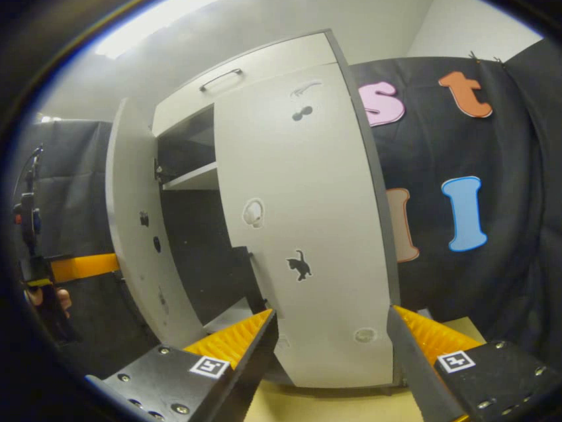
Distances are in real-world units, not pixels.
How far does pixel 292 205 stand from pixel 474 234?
1.959 feet

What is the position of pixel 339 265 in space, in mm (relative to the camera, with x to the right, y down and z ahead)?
(88, 96, 306)

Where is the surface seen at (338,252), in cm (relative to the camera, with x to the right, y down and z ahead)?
(8.6, 7.1, 30.5)

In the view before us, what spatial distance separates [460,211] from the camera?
48.6 centimetres

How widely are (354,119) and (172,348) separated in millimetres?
355

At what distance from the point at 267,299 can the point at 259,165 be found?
0.279 metres

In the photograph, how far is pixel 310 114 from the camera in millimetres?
315

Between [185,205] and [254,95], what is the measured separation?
41.7 centimetres

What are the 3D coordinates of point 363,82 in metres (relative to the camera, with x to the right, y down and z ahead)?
(0.313, -0.646, 0.713)

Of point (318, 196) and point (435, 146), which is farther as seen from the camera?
point (435, 146)

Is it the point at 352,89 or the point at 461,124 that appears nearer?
the point at 352,89

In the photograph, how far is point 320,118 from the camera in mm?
307

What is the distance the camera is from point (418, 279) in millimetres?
582

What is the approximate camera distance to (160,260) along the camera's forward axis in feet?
1.584

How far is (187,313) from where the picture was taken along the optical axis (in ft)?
1.618

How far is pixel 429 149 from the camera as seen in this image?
55.0 centimetres

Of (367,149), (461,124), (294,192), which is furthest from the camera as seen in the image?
(461,124)

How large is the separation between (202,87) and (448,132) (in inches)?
30.40

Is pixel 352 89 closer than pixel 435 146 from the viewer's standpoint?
Yes

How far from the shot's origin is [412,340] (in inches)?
3.00

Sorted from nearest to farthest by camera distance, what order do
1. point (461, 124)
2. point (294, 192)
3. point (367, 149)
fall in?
1. point (367, 149)
2. point (294, 192)
3. point (461, 124)

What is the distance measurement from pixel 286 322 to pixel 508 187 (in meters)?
0.761

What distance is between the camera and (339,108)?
29.2cm
